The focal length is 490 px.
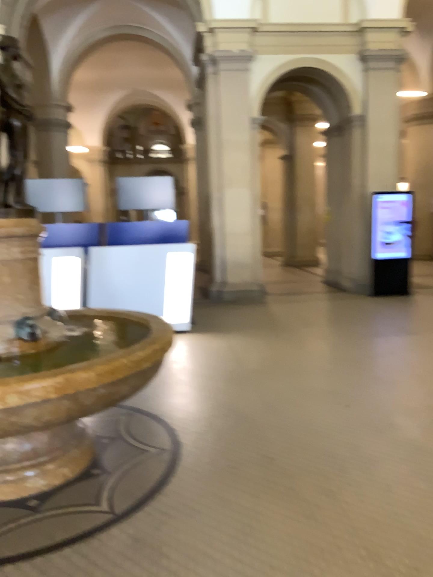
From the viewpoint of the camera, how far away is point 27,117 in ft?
9.32

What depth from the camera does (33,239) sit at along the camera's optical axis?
280 centimetres

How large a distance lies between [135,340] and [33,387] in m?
1.09

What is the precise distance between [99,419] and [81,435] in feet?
1.56

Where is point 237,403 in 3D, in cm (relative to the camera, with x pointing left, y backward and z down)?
(-15, -382, 92)

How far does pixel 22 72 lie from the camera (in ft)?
9.25

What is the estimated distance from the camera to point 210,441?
10.4 ft

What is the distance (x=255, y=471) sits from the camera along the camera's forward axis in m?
2.79

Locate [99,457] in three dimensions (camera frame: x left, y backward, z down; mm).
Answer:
(735, -3027, 1063)

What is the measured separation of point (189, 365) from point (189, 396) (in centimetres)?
83

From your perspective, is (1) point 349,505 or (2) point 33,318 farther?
(2) point 33,318

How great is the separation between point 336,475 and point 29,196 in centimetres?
242

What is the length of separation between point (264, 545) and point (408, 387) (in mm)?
2298

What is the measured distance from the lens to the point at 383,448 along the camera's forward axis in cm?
301

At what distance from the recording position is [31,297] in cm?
281

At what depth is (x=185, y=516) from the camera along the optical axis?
7.89 ft

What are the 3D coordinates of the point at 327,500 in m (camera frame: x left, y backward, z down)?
(-0.56, -2.49, 1.09)

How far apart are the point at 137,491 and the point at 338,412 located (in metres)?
1.63

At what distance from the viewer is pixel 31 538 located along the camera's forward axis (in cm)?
228
